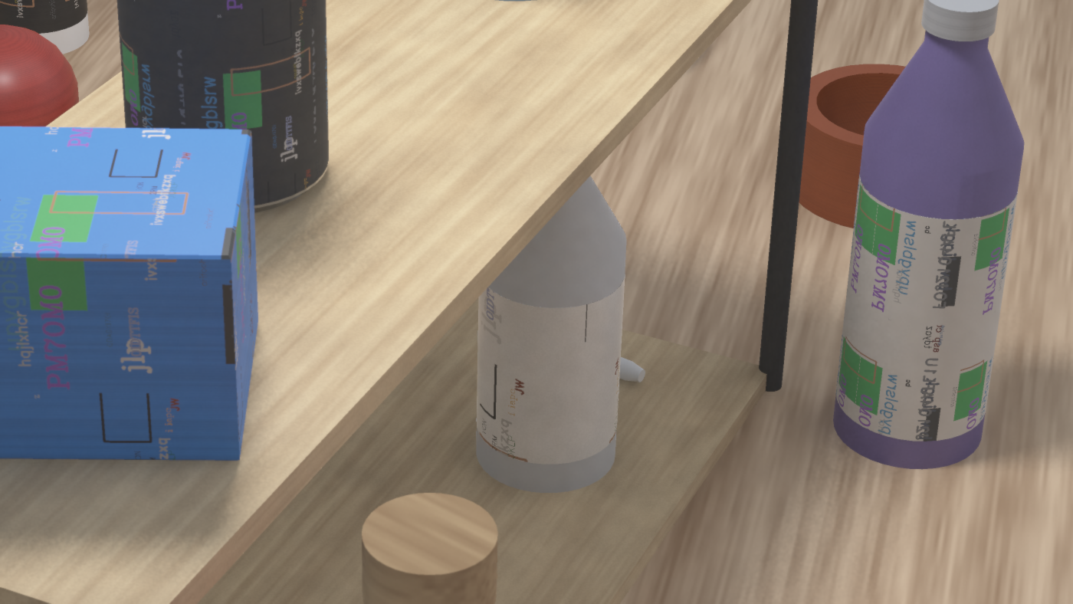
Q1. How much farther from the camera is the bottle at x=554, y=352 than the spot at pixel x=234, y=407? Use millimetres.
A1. 343

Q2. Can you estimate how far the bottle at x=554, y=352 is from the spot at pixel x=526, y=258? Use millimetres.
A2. 44

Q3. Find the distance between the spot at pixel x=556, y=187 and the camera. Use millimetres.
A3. 827

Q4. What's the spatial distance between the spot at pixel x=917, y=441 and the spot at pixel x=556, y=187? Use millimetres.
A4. 323

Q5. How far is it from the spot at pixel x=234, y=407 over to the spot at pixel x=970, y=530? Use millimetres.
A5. 470

